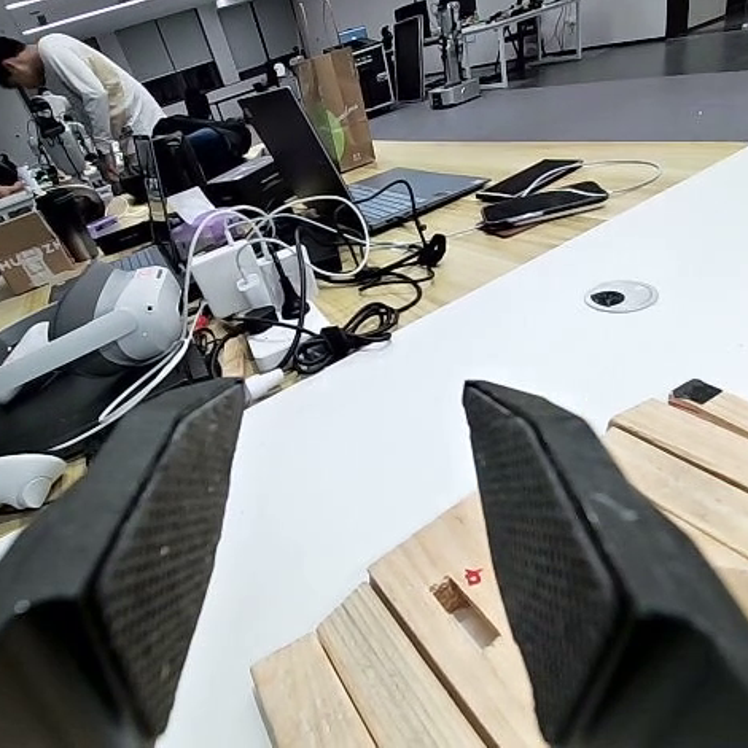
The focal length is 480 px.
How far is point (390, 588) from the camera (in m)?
0.246
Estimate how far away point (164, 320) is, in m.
0.510
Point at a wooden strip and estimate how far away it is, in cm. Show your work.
Pixel: (401, 701)
Endpoints: (358, 710), (424, 662)
Size in pixels = √((424 - 358)² + (710 - 662)²) = 82 px
True size ≈ 3.5 cm
Distance from the camera = focal length × true size / size in pixels = 480 × 3.5 / 82 = 20.5 cm
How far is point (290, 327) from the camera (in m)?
0.498
